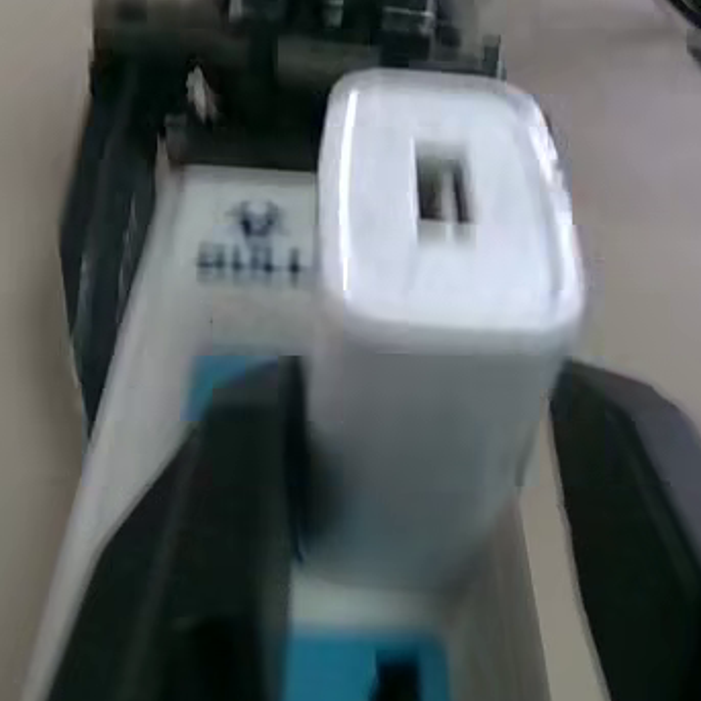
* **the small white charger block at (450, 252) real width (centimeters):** 2.4
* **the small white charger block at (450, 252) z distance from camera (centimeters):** 7.9
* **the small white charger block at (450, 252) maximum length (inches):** 2.4
